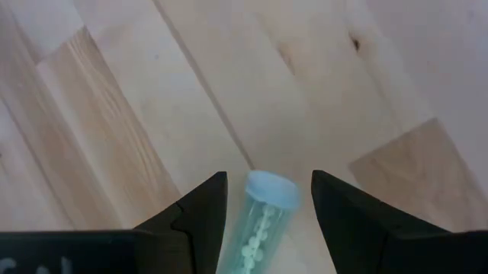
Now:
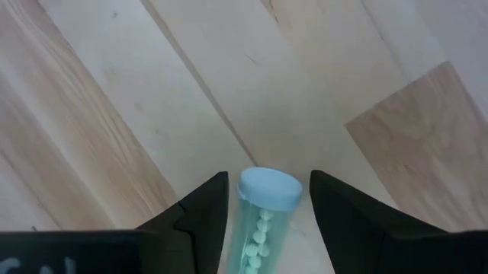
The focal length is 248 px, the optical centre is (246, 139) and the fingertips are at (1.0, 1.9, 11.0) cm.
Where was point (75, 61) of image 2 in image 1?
[117, 90]
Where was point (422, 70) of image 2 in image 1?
[413, 123]
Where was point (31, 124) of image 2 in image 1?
[69, 142]
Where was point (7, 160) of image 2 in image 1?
[41, 171]
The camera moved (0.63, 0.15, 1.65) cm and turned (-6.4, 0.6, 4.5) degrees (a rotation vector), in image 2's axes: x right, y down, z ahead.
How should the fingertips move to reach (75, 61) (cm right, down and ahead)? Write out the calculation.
Match in image 1: (117, 90)
Lens distortion: small
Corrected for the turn = (117, 90) rotated by (6.4, -0.6, -4.5) degrees = (105, 71)
Shift in x = 105 − 75 = 30 px
Pixels from centre = 105 − 246 = -141 px
Depth = (focal length × move right − pixels from centre × move ahead) ÷ shift = (248 × 0.63 − (-141) × 1.65) ÷ 30 = (156.24 − (-232.65)) ÷ 30 = 388.89 ÷ 30 = 13.0 cm
Right of the camera ≈ -9.1 cm
Down from the camera ≈ -4.2 cm
Offset = (right, down, depth) − fingertips = (-9.1, -4.2, 13.0) − (1.0, 1.9, 11.0) = (-10.1, -6.1, 2.0) cm
Would closing now pinch that exact spot? no
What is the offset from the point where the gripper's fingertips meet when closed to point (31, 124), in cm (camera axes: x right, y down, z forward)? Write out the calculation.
Match in image 1: (69, 142)
Lens distortion: small
Corrected for the turn = (69, 142) rotated by (6.4, -0.6, -4.5) degrees = (64, 128)
Shift in x = 64 − 31 = 33 px
Pixels from centre = 64 − 246 = -182 px
Depth = (focal length × move right − pixels from centre × move ahead) ÷ shift = (248 × 0.63 − (-182) × 1.65) ÷ 33 = (156.24 − (-300.3)) ÷ 33 = 456.54 ÷ 33 = 13.8 cm
Right of the camera = (x − centre x) × depth ÷ focal length = (31 − 246) × 13.8 ÷ 248 = -12.0 cm
Down from the camera = (y − centre y) × depth ÷ focal length = (124 − 139) × 13.8 ÷ 248 = -0.8 cm
Offset = (right, down, depth) − fingertips = (-12.0, -0.8, 13.8) − (1.0, 1.9, 11.0) = (-13.0, -2.7, 2.8) cm
Would closing now pinch that exact spot? no
